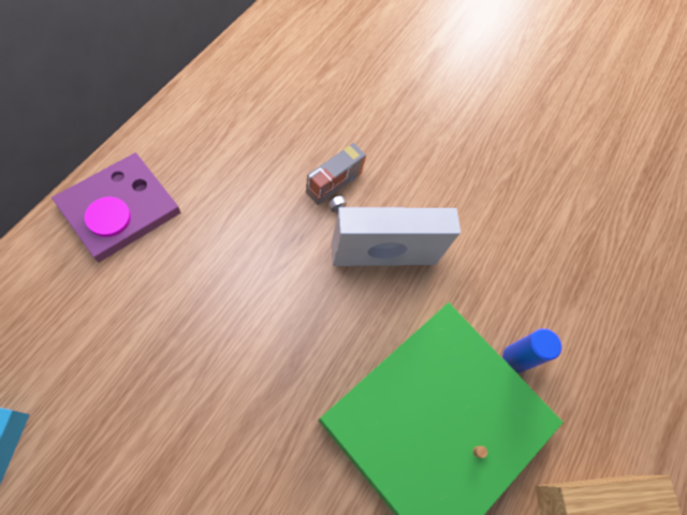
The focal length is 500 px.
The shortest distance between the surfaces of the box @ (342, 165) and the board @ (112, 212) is 0.106 m.
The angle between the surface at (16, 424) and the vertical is 0°.
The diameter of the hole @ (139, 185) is 0.012 m.
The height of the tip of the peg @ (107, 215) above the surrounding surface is 0.006 m.
